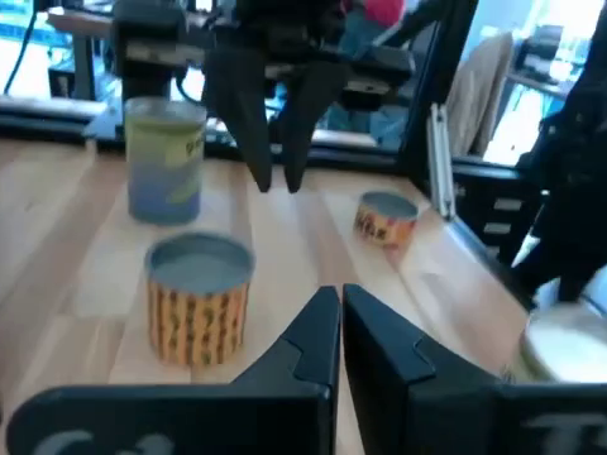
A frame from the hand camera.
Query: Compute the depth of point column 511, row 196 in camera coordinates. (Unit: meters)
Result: Close to 0.611 meters.
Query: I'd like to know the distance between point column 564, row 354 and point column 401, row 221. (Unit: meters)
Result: approx 0.234 meters
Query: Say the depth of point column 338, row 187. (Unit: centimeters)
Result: It's 50.9 centimeters away.
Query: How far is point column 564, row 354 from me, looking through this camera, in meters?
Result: The camera is 0.164 meters from point column 564, row 354.
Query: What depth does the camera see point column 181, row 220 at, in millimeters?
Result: Close to 373 millimeters.
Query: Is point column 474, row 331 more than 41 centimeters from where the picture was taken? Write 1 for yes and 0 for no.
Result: 0
